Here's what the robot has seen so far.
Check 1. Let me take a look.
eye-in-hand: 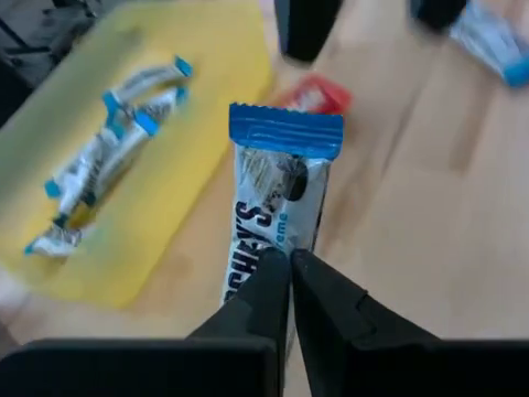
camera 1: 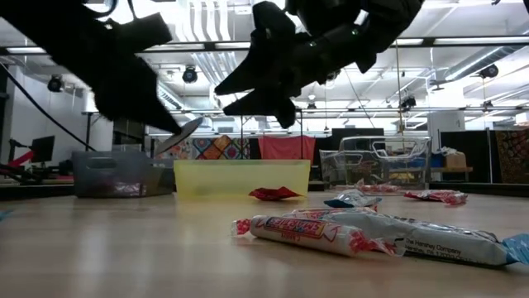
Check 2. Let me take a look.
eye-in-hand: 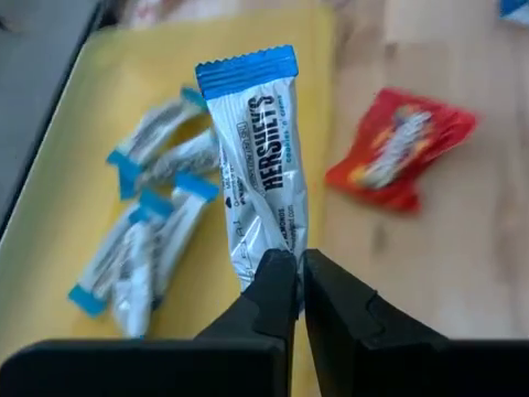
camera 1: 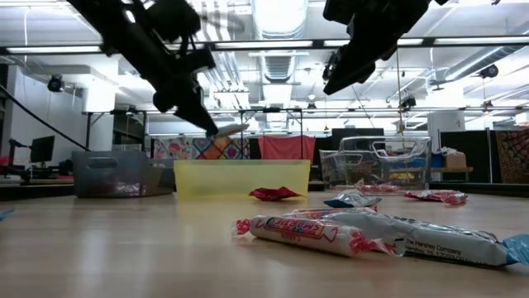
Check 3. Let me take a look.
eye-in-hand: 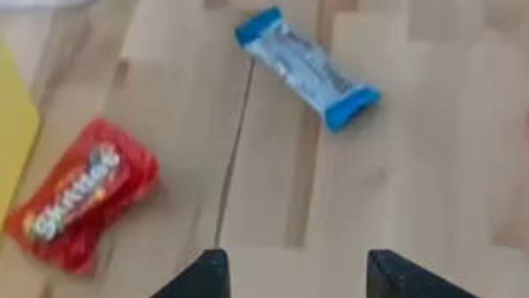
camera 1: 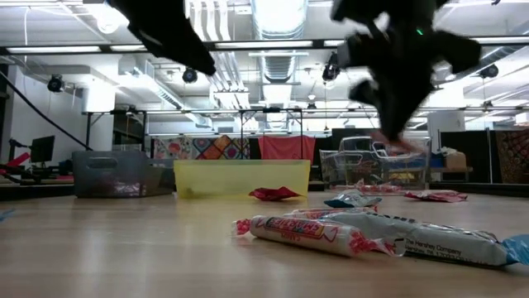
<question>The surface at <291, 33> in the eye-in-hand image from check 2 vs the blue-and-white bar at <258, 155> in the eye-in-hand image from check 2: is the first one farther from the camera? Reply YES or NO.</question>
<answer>YES.</answer>
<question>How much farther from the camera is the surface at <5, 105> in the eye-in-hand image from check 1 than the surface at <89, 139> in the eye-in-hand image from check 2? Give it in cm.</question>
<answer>188.1cm.</answer>
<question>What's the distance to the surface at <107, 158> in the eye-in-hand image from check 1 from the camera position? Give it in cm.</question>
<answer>30.5cm.</answer>
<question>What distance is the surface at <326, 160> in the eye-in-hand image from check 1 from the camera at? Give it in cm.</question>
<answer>10.1cm.</answer>
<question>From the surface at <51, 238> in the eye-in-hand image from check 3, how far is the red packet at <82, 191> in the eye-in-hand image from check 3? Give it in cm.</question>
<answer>2.9cm.</answer>
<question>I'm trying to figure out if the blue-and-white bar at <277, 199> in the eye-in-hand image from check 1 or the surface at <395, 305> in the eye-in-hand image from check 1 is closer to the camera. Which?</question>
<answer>The blue-and-white bar at <277, 199> in the eye-in-hand image from check 1.</answer>
